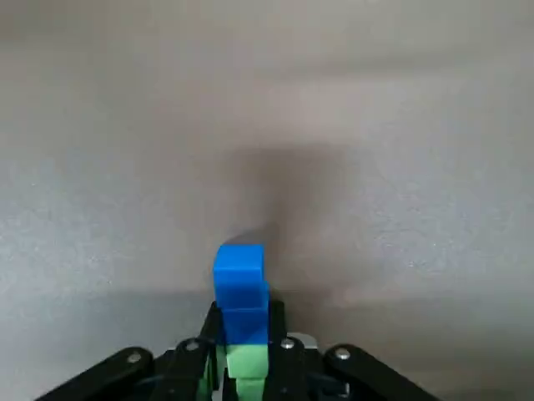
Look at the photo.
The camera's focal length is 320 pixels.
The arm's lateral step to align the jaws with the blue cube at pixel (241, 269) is 0.1 cm left.
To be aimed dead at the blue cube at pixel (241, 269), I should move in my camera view up.
